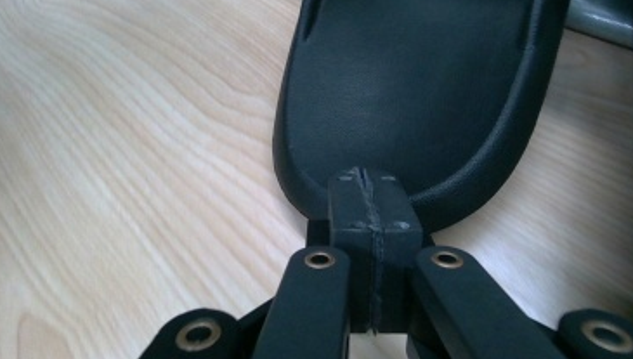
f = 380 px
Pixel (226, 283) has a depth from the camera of 5.3 inches.
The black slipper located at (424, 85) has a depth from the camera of 4.7 inches.
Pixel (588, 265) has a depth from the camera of 4.3 inches.
